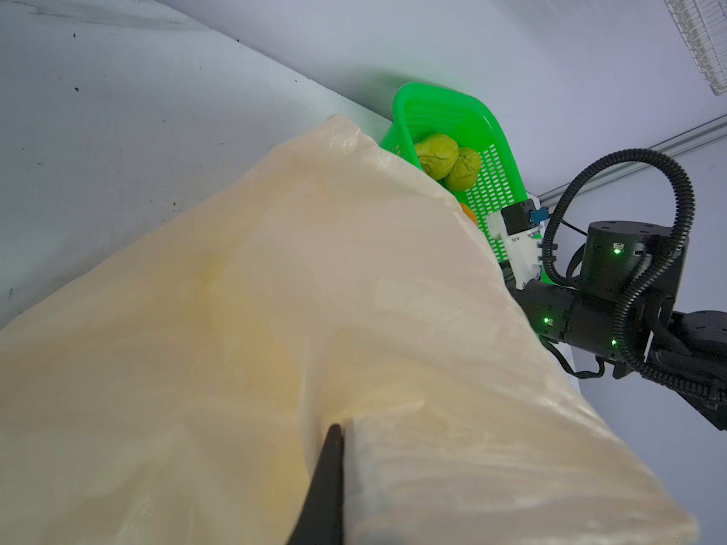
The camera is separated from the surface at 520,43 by 17.0 inches.
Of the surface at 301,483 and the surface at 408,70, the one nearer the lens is the surface at 301,483.
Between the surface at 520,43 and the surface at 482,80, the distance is 2.5 inches.
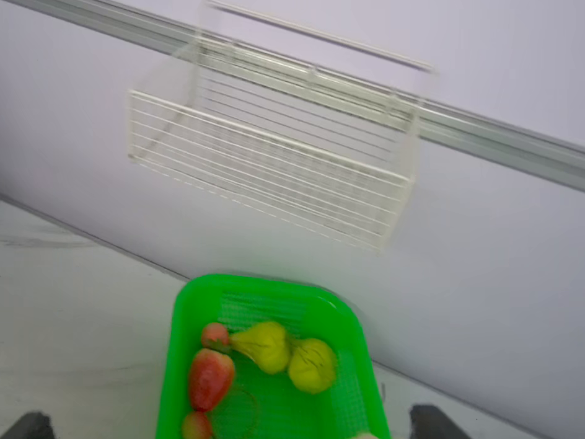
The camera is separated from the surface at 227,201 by 24.6 inches.
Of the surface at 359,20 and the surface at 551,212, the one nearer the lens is the surface at 359,20.
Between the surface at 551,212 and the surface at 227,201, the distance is 15.8 inches.
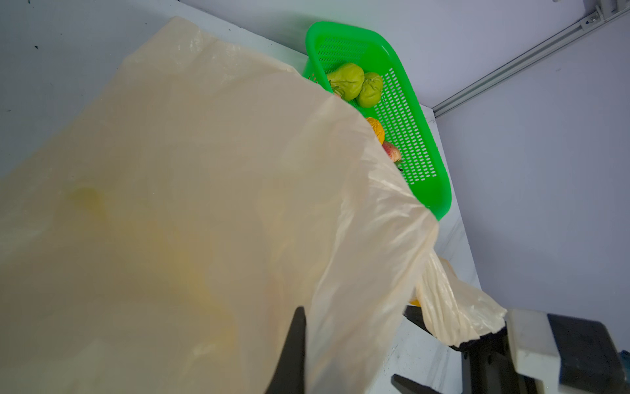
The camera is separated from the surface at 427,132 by 18.8 inches.
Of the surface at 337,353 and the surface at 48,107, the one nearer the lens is the surface at 337,353.
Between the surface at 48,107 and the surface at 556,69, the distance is 39.0 inches.
